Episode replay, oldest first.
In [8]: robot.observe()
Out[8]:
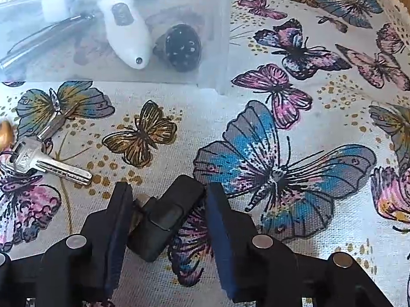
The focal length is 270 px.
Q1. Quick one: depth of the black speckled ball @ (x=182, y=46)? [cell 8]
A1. Approximately 0.156 m.

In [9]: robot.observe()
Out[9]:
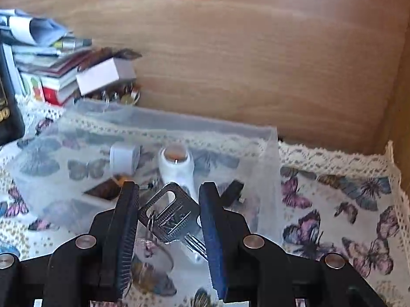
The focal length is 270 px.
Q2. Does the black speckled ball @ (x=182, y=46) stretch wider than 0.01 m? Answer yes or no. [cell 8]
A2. Yes

